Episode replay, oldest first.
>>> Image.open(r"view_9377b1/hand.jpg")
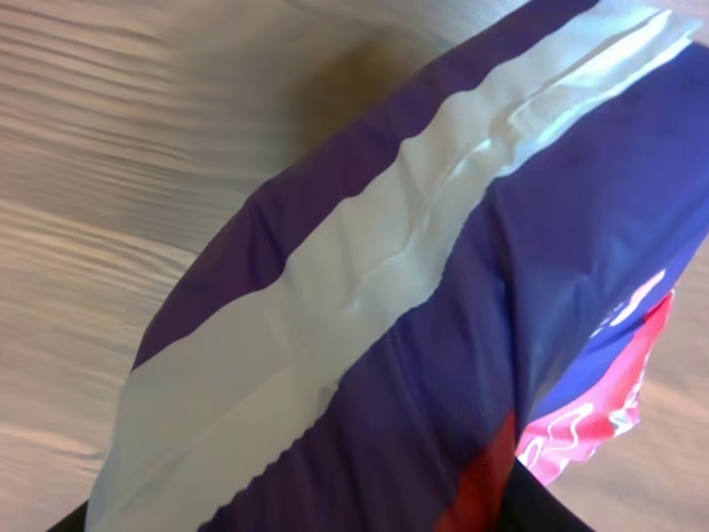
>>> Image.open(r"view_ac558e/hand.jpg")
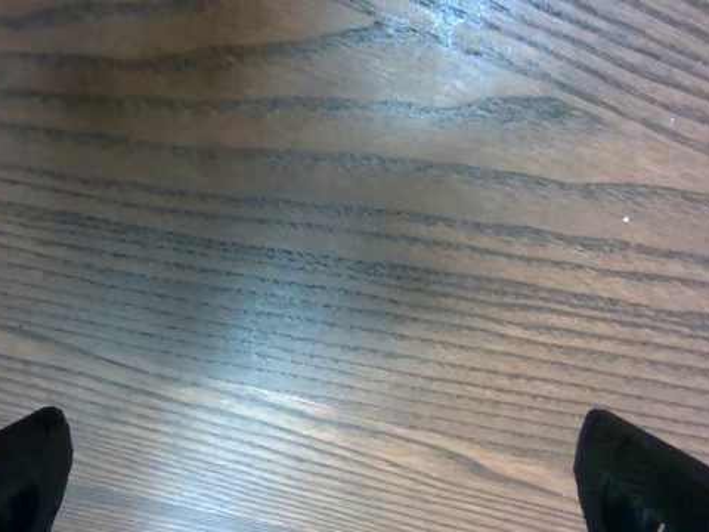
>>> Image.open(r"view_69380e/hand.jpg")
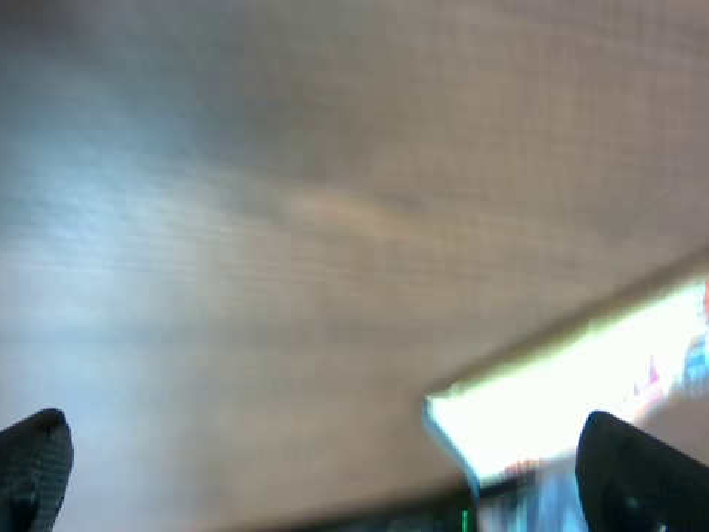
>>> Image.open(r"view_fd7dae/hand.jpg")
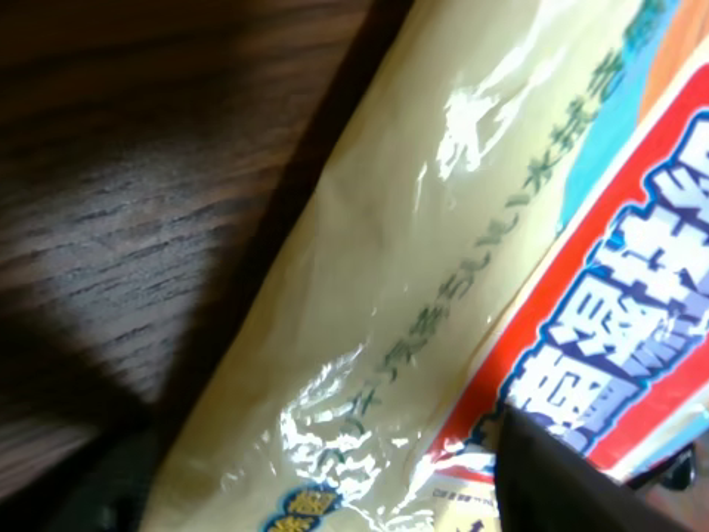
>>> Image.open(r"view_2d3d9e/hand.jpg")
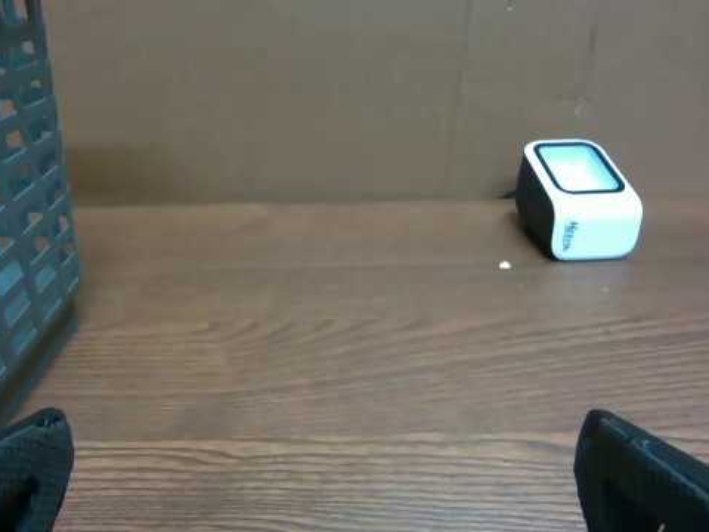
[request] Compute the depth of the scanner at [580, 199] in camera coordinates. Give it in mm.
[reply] 480 millimetres.
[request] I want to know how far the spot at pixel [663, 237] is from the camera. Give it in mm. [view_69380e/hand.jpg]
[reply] 277 millimetres.
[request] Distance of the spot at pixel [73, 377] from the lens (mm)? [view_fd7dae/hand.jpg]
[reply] 77 millimetres.
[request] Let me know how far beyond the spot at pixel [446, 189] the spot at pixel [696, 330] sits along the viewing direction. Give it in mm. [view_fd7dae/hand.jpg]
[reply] 22 millimetres.
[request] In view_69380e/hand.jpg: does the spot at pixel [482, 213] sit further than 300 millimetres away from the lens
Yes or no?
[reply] No.
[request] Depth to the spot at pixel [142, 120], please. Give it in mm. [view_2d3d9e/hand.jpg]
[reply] 568 millimetres.
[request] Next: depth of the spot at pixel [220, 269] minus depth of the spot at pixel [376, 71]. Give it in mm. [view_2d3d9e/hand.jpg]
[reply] -82 millimetres.
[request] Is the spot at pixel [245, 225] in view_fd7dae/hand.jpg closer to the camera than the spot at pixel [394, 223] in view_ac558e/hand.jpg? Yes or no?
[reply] Yes.
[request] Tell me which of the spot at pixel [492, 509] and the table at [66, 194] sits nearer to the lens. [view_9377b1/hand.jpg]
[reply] The spot at pixel [492, 509].
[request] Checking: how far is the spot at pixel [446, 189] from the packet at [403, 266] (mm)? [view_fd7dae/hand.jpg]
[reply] 14 millimetres.
